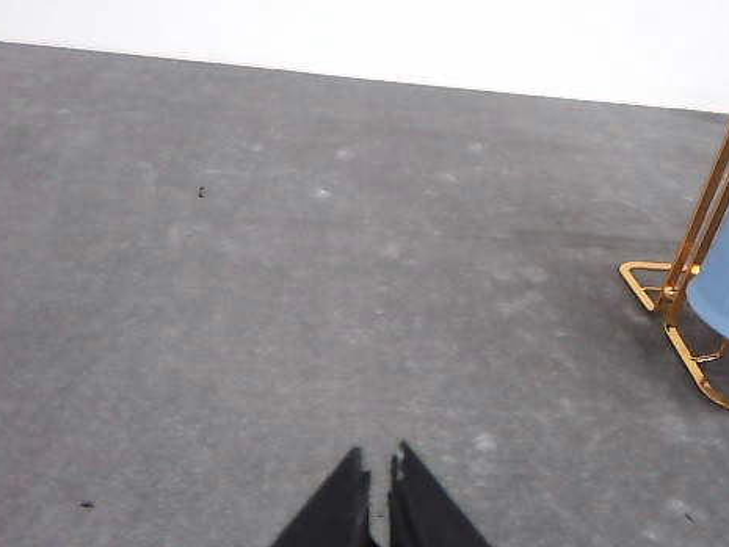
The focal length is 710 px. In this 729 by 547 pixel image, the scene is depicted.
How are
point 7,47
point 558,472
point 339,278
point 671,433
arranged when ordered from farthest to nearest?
point 7,47
point 339,278
point 671,433
point 558,472

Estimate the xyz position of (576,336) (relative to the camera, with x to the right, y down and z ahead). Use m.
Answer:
(0.109, 0.032, 0.364)

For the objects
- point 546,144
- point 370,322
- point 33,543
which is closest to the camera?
point 33,543

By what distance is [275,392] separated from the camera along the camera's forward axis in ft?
1.000

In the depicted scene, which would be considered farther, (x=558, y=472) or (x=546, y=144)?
(x=546, y=144)

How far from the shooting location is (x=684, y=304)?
40.1 centimetres

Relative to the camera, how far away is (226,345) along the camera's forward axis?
0.328 m

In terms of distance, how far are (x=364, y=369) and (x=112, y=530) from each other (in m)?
0.127

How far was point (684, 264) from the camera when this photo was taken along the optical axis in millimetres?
377

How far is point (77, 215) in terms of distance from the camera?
1.362 ft

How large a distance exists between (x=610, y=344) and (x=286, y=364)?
0.167 m

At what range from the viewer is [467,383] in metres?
0.324

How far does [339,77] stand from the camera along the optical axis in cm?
69.9

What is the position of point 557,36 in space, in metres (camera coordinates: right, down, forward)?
(0.184, -0.226, 0.687)

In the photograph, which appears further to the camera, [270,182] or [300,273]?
[270,182]

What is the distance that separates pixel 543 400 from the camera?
31.8cm

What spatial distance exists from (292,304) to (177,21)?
422 mm

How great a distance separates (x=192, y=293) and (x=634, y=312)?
0.779 feet

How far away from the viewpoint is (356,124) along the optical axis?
0.594 meters

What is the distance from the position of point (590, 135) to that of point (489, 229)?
23.3cm

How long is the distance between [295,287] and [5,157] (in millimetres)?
231

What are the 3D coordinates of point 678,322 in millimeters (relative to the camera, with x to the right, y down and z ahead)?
(170, 26, 384)

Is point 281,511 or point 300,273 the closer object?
point 281,511
